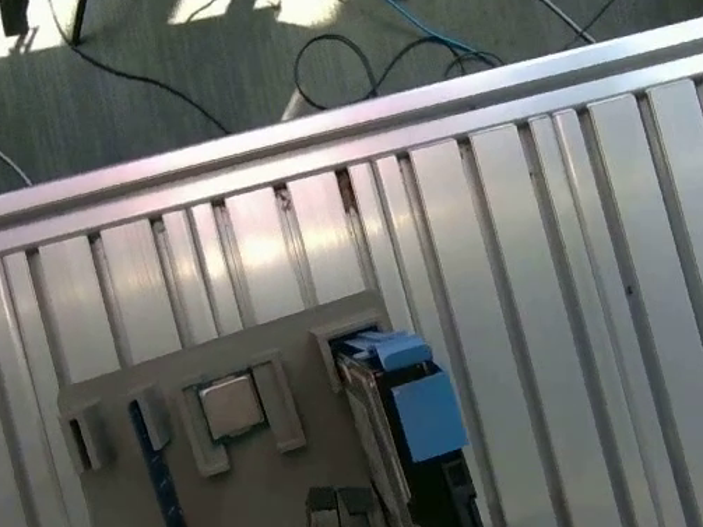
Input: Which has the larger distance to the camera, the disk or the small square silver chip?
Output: the small square silver chip
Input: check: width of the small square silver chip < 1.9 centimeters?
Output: no
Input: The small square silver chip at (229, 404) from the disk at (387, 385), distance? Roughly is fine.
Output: ~16 centimeters
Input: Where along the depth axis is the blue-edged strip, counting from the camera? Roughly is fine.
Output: ~32 centimeters
